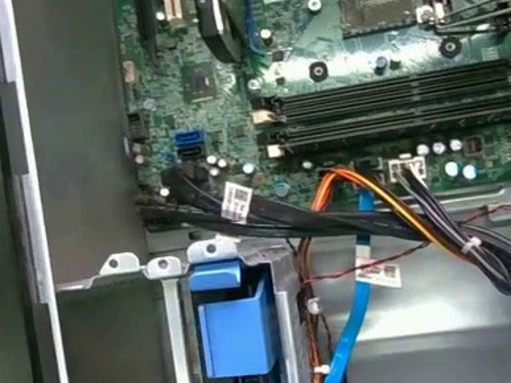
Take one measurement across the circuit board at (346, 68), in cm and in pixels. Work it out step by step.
Actual span ≈ 22.3 cm
Edge pixels: (124, 68), (510, 68)
Span in pixels = 510 − 124 = 386 px
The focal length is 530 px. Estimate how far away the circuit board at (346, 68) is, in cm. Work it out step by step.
Depth = focal length × actual span / span in pixels = 530 × 22.3 / 386 = 30.6 cm
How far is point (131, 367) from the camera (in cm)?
28.7
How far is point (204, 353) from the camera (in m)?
0.181
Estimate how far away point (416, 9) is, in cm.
29.7
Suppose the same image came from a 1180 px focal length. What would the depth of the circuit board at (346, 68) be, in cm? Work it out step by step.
Depth = focal length × actual span / span in pixels = 1180 × 22.3 / 386 = 68.2 cm
